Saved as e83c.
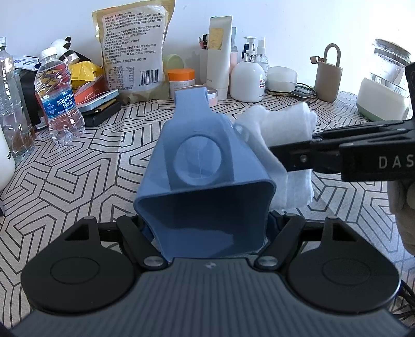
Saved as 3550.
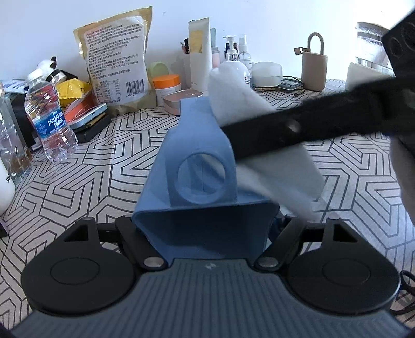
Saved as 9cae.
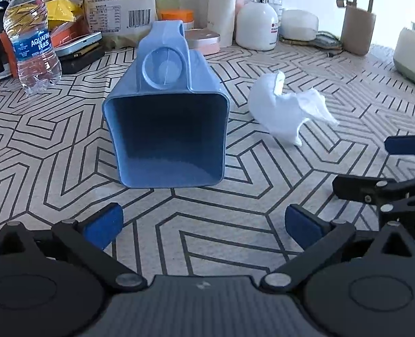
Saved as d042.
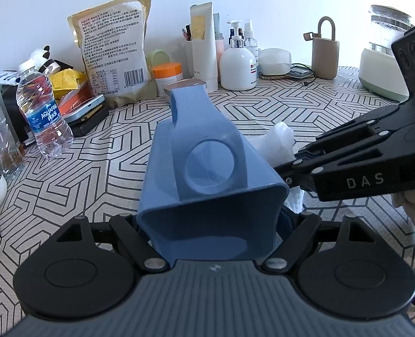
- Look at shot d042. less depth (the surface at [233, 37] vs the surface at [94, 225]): The surface at [94, 225].
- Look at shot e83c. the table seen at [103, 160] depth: 0.220 m.
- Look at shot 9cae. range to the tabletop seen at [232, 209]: 0.167 m.
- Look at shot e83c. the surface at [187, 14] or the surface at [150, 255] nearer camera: The surface at [150, 255].
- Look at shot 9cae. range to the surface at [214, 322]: 0.047 m.
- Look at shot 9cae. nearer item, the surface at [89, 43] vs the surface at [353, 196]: The surface at [353, 196].
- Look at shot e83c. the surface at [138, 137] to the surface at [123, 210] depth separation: 0.109 m.
